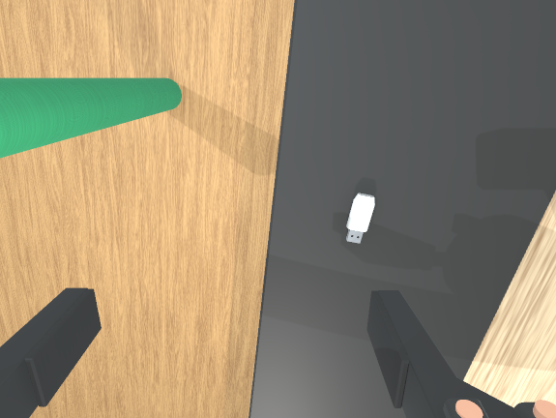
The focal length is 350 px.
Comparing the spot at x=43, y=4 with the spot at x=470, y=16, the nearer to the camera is the spot at x=470, y=16.
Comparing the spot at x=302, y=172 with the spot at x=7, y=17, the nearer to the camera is the spot at x=302, y=172.
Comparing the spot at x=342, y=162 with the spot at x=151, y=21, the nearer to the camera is the spot at x=342, y=162.
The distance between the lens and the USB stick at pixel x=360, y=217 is 29.9 centimetres.
